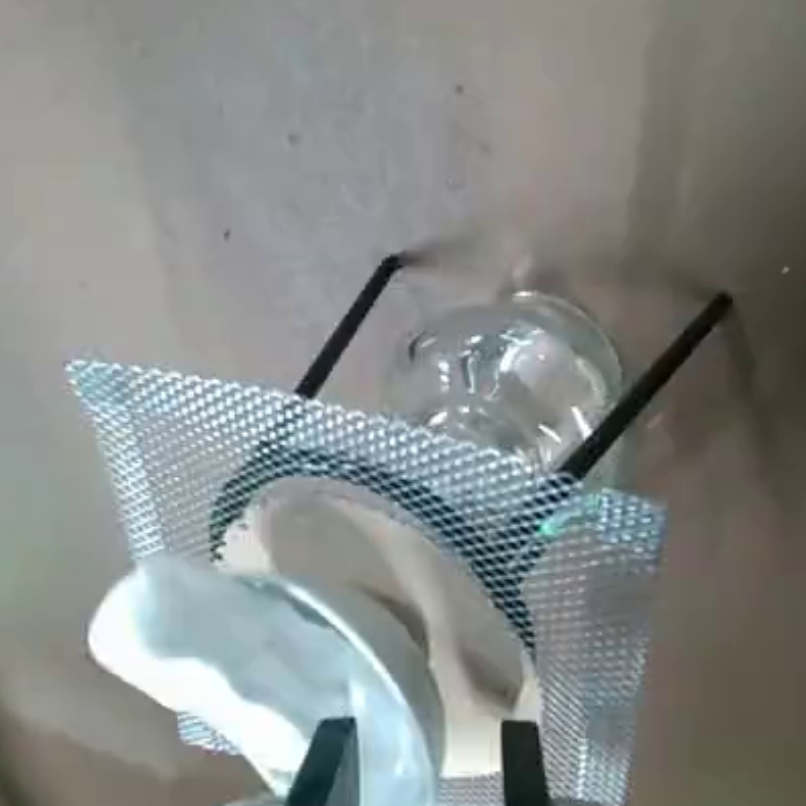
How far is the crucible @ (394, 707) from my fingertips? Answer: 1.3 cm
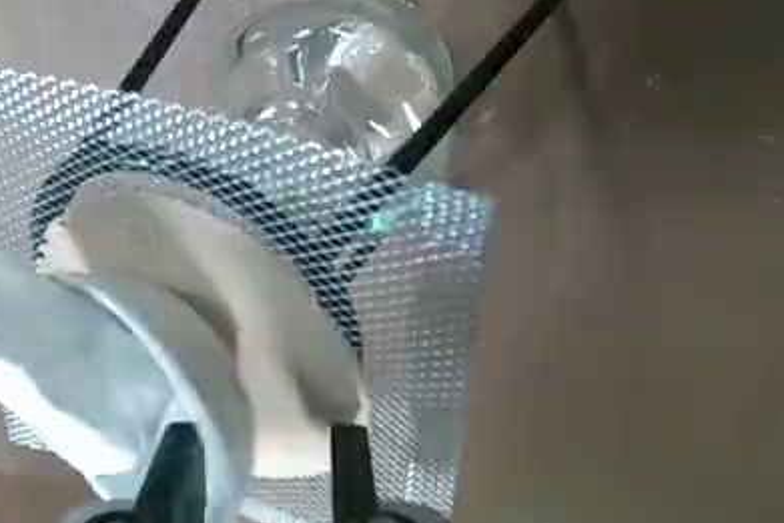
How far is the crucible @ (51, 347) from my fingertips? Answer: 4.8 cm
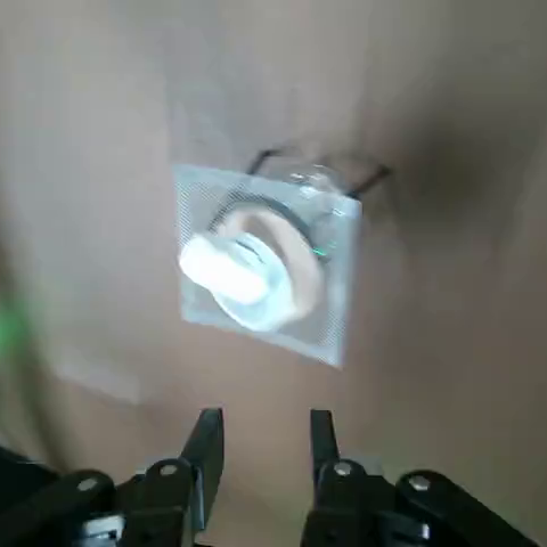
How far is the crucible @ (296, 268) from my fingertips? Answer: 14.6 cm
